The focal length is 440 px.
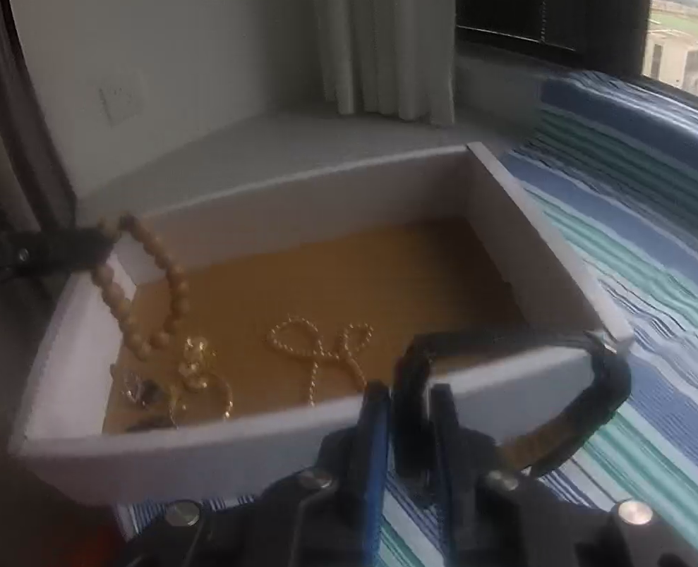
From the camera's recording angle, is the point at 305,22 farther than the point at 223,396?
Yes

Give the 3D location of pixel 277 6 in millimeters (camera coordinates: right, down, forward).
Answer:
(-177, -605, 814)

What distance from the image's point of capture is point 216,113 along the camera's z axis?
0.903 m

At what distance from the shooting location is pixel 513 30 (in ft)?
2.471

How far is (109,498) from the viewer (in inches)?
12.21

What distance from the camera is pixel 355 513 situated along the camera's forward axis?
76mm

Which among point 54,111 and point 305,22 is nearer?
point 54,111

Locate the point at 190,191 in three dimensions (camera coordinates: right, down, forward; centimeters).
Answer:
(-28.2, -15.9, 72.0)

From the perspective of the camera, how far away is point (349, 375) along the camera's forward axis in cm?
38.9

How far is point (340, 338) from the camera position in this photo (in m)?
0.422

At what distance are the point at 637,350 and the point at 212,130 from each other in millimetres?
922

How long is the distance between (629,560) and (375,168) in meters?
0.466

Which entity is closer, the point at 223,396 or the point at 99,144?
the point at 223,396

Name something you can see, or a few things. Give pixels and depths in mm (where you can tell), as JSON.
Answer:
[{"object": "box", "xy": [301, 452], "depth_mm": 278}, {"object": "black strap", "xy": [591, 392]}]

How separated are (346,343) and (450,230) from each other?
0.670 ft

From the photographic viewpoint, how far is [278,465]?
28.7 cm

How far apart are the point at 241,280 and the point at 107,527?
31.7cm

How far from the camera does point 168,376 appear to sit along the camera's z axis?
16.49 inches
